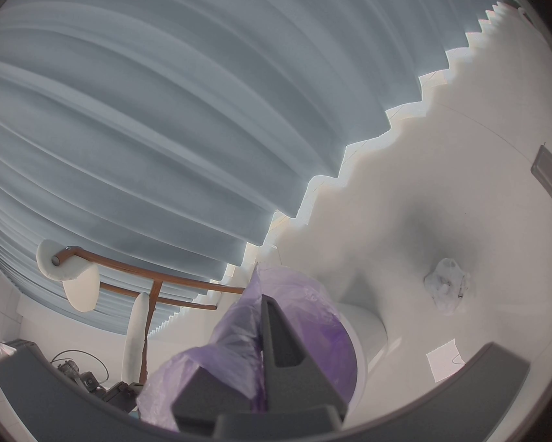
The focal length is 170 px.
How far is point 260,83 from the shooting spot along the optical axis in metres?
0.306

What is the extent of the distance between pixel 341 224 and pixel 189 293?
985 millimetres

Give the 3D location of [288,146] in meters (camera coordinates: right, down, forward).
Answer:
(0.041, -0.228, 0.488)

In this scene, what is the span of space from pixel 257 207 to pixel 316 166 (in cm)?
27.3

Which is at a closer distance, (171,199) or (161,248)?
(171,199)

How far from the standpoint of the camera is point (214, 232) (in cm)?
67.0

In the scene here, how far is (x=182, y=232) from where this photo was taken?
0.582m

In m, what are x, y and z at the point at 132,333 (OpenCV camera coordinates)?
(-0.383, 0.313, 0.306)

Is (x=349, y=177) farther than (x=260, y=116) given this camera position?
Yes

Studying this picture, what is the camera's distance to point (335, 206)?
534mm

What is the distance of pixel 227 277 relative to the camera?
0.872 metres

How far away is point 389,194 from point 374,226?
96 mm

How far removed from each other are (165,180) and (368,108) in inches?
24.87

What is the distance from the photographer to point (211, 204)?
538 millimetres

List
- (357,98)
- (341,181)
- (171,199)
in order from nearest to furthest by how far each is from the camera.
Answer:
(357,98) < (171,199) < (341,181)

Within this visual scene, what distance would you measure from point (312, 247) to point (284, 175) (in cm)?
25.6

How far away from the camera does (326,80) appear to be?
33.5cm

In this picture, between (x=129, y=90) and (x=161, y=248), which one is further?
(x=161, y=248)

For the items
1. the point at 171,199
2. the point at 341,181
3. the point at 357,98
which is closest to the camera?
the point at 357,98

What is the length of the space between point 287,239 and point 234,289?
283 mm

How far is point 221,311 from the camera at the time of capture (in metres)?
0.798

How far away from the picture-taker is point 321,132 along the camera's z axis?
1.443 ft

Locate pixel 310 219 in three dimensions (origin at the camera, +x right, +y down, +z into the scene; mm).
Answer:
(124, -4, 593)
